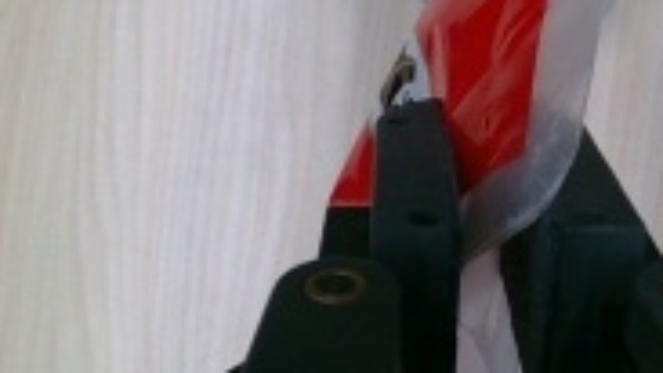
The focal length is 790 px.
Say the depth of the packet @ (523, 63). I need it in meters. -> 0.097
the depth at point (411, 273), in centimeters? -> 8.4
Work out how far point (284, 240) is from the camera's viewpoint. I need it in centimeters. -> 40.0
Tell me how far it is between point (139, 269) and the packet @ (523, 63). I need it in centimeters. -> 35.0
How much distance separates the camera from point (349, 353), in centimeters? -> 6.8
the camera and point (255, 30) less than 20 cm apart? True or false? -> false
